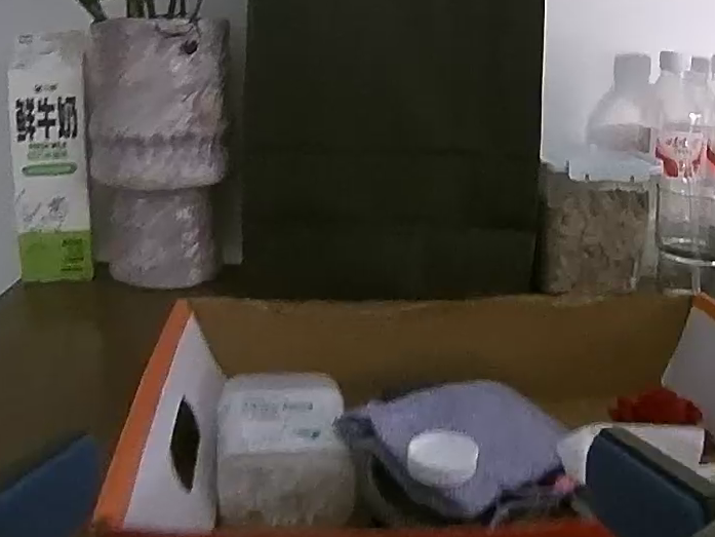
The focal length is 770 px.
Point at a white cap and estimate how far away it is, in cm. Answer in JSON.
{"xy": [443, 460], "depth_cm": 31.4}
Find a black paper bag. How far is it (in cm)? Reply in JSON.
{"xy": [397, 104], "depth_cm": 63.6}
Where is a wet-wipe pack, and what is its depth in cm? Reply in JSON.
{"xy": [284, 448], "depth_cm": 34.3}
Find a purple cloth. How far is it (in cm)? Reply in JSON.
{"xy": [484, 432], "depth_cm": 35.4}
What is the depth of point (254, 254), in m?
0.670
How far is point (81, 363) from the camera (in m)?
0.530
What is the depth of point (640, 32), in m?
0.721
